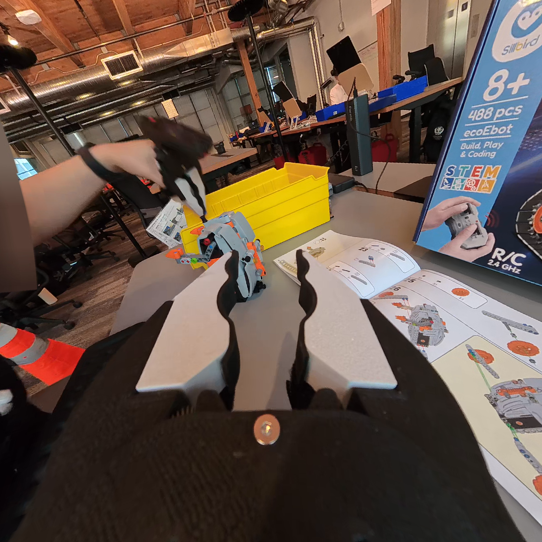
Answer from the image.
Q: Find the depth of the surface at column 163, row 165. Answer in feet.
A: Around 1.3 ft.
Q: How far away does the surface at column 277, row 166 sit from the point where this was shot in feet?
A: Around 14.5 ft.
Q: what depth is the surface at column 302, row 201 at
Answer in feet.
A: Around 1.4 ft.
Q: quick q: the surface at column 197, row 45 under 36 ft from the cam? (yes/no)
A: Yes.
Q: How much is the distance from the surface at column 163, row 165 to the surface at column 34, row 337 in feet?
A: Around 3.4 ft.
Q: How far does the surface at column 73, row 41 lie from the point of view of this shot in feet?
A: Around 15.1 ft.
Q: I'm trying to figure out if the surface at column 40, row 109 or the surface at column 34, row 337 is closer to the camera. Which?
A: The surface at column 34, row 337.
